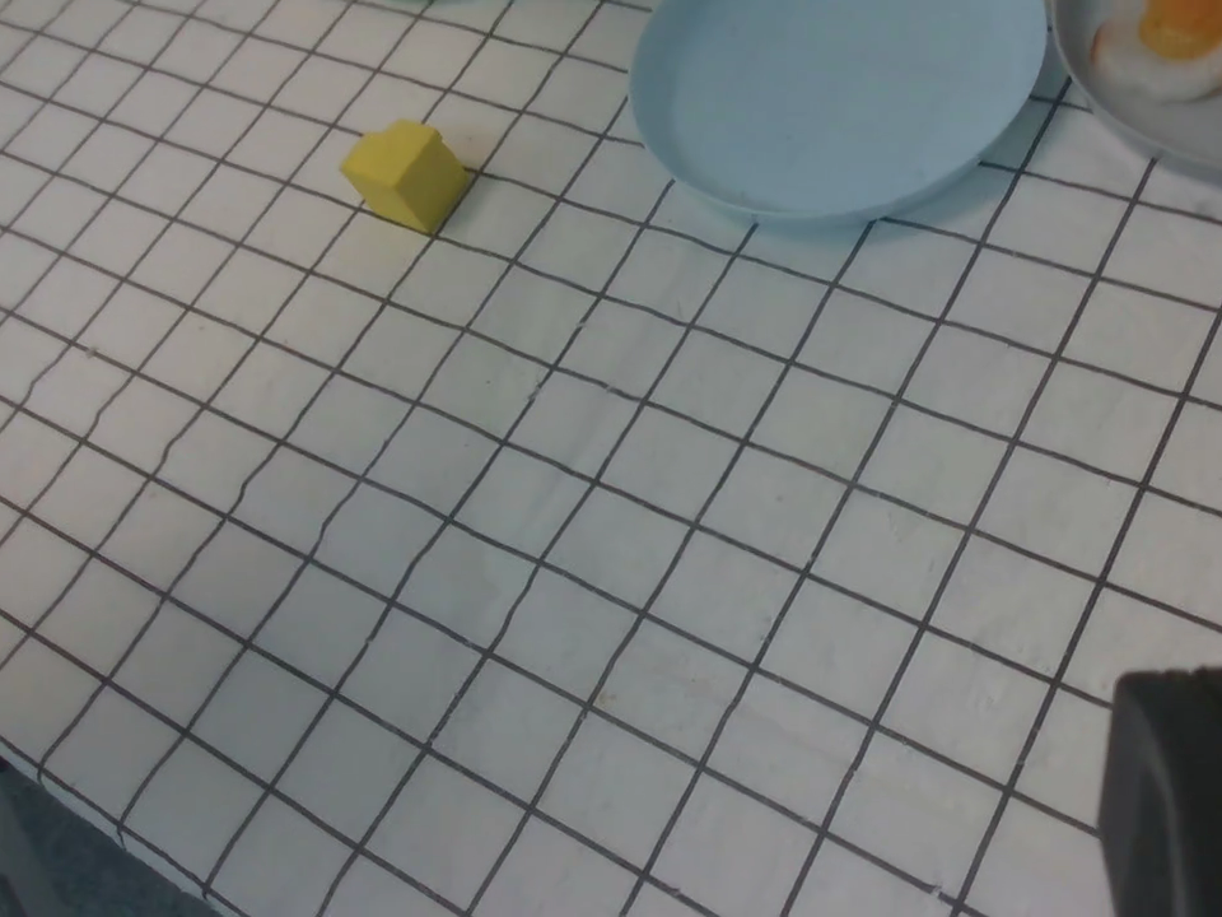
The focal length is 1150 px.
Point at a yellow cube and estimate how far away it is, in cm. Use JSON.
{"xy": [402, 170], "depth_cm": 53.3}
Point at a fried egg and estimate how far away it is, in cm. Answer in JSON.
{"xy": [1178, 46], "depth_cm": 49.4}
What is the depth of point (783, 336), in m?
0.486
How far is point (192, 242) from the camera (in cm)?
60.4
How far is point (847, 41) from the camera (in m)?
0.551
